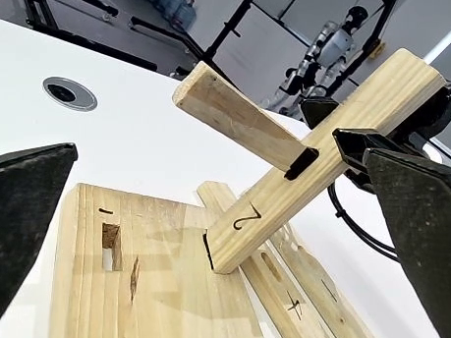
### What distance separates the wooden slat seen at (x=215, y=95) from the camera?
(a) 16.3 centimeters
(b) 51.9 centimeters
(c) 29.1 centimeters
(a) 16.3 centimeters

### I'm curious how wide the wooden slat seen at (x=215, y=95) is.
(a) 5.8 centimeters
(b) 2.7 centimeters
(b) 2.7 centimeters

